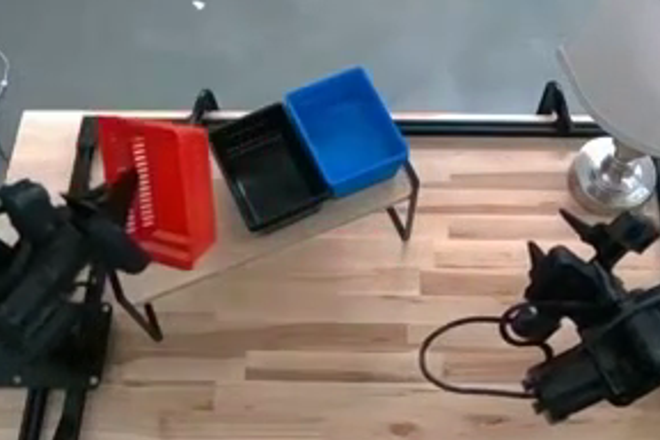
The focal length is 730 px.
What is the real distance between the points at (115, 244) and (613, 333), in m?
0.47
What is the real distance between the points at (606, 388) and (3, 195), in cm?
60.1
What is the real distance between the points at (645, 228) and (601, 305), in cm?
8.7
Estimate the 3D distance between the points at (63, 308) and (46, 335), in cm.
4.0
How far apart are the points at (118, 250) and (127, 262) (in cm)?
1.7
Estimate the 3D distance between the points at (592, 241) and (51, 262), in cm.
54.7
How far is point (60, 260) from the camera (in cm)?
73.3
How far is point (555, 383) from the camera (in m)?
0.67
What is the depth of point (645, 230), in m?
0.72
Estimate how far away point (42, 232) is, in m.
0.71
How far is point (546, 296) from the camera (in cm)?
71.0
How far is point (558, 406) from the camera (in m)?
0.68
